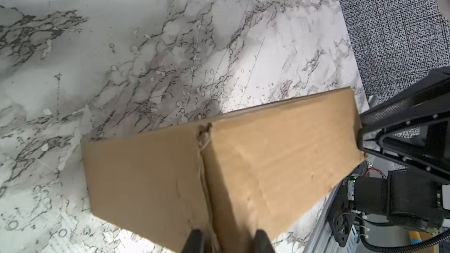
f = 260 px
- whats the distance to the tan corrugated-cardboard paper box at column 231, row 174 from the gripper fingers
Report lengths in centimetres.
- About 2.7 centimetres from the tan corrugated-cardboard paper box at column 231, row 174.
